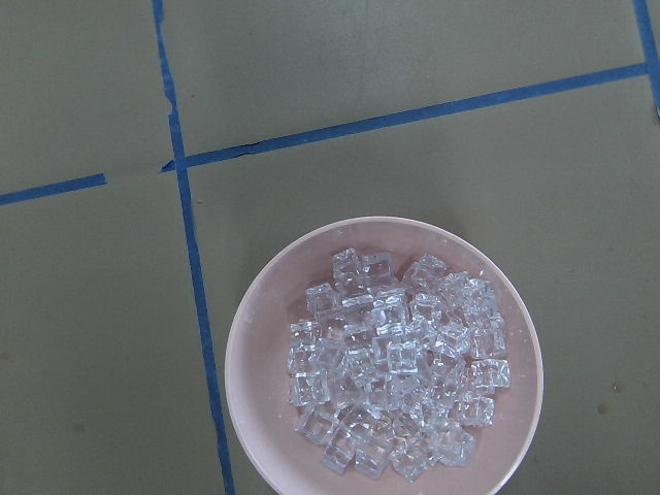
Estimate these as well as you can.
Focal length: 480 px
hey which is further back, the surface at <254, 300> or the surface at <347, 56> the surface at <347, 56>
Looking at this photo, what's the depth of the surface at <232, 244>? 42.3 centimeters
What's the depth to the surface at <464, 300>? 34.0 centimeters
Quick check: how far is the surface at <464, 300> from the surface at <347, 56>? 23.4 centimeters
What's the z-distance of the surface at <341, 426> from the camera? 36.2 centimeters
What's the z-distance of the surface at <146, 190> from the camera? 43.3 centimeters
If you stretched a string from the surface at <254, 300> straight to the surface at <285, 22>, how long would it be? 25.6 centimeters
